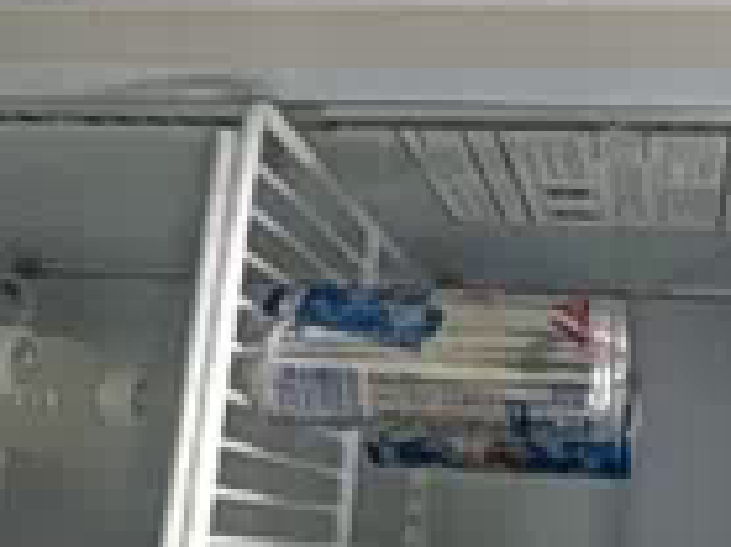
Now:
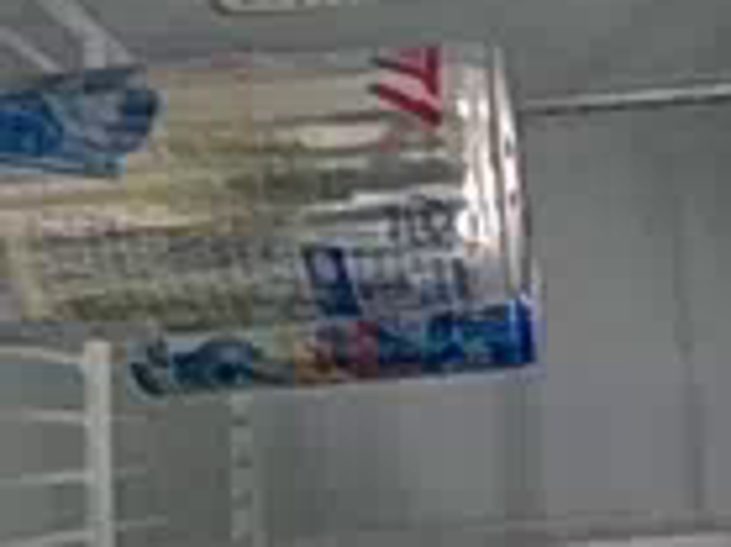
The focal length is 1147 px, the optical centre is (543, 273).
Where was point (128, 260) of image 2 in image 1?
[418, 394]
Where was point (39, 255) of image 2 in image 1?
[373, 385]
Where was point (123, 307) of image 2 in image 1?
[410, 417]
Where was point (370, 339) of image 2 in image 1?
[525, 449]
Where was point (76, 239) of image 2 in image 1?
[393, 380]
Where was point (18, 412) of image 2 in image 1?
[311, 464]
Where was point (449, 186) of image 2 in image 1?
[585, 376]
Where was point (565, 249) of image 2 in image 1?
[668, 395]
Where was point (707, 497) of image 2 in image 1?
out of view
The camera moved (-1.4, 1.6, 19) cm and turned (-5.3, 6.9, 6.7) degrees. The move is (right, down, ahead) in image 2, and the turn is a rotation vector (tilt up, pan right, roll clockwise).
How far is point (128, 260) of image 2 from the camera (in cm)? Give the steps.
Match in image 1: (418, 394)
Lens distortion: small
With the camera's turn undone = (418, 394) rotated by (5.3, -6.9, -6.7) degrees = (286, 311)
Disparity in x = 286 - 128 = 158 px
Pixels from centre = 286 - 543 = -257 px
Depth = (focal length * move right - pixels from centre * move ahead) / disparity = (1147 * (-1.4) - (-257) * 19) / 158 = (-1605.8 - (-4883)) / 158 = 3277.2 / 158 = 20.7 cm
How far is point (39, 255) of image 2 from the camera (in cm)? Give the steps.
Match in image 1: (373, 385)
Lens distortion: small
With the camera's turn undone = (373, 385) rotated by (5.3, -6.9, -6.7) degrees = (239, 308)
Disparity in x = 239 - 39 = 200 px
Pixels from centre = 239 - 543 = -304 px
Depth = (focal length * move right - pixels from centre * move ahead) / disparity = (1147 * (-1.4) - (-304) * 19) / 200 = (-1605.8 - (-5776)) / 200 = 4170.2 / 200 = 20.9 cm
